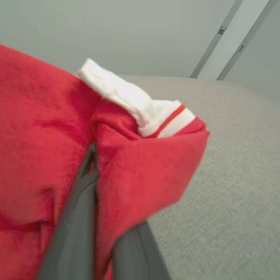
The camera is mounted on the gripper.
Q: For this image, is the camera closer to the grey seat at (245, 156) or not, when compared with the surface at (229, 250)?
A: no
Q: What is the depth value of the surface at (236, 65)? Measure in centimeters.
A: Close to 106.3 cm.
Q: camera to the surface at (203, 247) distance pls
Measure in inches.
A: Estimated at 5.6 in.
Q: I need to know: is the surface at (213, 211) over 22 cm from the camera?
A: no
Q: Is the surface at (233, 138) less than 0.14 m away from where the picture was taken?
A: no
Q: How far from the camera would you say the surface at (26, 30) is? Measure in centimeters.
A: Roughly 43.8 cm from the viewpoint.
